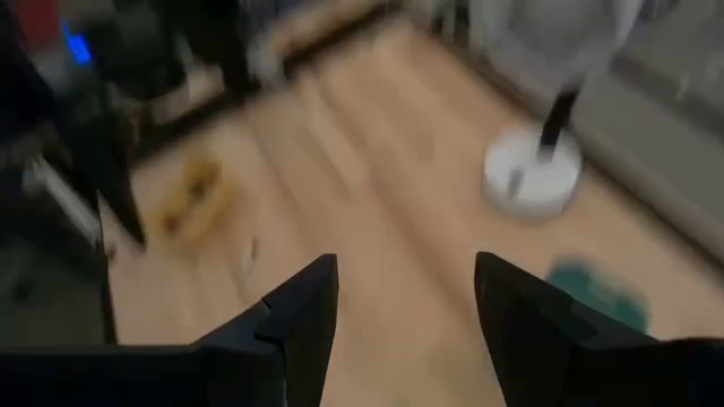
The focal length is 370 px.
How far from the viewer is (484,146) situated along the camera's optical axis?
0.58 m

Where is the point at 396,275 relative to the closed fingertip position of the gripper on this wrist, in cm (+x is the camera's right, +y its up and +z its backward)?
(3.4, -7.7, -40.2)

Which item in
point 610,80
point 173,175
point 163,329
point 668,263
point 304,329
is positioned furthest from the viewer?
point 173,175

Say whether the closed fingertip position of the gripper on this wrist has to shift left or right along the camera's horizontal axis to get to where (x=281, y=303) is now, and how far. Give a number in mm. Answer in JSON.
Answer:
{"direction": "left", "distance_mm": 27}

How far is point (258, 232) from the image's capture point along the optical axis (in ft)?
1.96

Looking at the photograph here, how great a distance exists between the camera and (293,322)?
6.6 cm

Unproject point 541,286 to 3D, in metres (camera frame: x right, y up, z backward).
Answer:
(0.039, -0.018, -0.081)

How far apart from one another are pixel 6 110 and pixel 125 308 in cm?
50.4

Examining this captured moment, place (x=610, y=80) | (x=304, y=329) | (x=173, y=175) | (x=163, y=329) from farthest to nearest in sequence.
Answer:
1. (x=173, y=175)
2. (x=610, y=80)
3. (x=163, y=329)
4. (x=304, y=329)

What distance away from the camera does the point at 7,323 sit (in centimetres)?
163.8

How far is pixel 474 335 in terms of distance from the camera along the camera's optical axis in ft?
1.49

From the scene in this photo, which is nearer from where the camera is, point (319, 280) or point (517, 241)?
point (319, 280)

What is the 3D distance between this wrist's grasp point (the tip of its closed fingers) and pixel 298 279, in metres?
0.03

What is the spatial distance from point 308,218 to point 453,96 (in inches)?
12.95

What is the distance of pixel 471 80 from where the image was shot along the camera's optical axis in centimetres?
65.2

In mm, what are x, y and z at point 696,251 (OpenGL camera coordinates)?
(404, -55, -442)

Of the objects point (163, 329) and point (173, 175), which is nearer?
point (163, 329)

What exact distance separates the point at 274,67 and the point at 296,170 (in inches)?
10.32

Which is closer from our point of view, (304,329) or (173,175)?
(304,329)

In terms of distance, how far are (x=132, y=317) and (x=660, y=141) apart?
0.84m

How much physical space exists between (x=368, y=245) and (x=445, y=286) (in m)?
0.12

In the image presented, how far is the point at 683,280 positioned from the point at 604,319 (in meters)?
0.50

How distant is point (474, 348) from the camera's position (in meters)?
0.45

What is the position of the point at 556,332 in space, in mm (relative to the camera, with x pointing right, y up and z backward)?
(34, -22, -64)

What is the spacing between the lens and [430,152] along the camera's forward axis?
59.8 centimetres

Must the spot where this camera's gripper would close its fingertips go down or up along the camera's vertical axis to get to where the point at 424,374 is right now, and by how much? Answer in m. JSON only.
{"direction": "down", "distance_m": 0.186}

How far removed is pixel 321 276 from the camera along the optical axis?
89 millimetres
